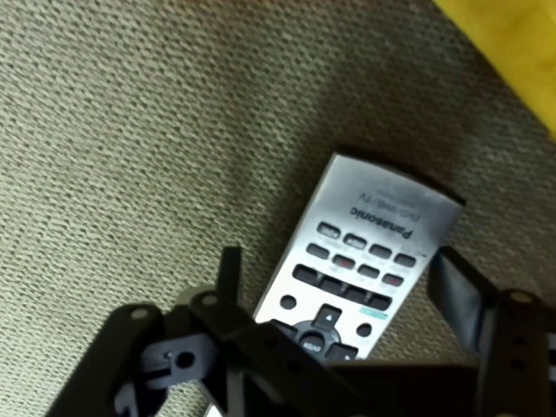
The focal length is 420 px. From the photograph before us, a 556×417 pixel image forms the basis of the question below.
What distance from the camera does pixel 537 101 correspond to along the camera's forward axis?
0.13 m

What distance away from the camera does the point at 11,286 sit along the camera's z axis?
0.586 feet

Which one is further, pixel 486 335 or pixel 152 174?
pixel 152 174

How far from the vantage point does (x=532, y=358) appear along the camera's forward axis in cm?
9.1

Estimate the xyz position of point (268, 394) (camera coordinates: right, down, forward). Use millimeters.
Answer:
(-2, 37, 84)

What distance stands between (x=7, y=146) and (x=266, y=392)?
14.0 centimetres

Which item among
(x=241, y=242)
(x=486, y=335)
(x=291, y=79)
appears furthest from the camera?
(x=241, y=242)

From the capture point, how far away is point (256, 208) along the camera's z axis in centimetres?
17.0

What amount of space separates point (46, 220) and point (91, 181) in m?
0.03

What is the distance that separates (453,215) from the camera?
152 mm

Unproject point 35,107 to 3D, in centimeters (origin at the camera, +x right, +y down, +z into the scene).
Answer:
(-9.0, -3.8, 15.4)

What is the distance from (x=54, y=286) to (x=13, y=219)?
1.29 inches

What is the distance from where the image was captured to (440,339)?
19.4 cm

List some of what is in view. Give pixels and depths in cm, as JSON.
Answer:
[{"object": "silver Panasonic remote control", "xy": [349, 266], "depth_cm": 15.7}, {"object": "sofa seat", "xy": [59, 174], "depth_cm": 16.3}]

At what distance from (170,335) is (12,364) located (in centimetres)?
13.1

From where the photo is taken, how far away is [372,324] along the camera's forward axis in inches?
6.57

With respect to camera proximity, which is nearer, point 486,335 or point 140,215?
point 486,335

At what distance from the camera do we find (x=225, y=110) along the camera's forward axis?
15.7 cm
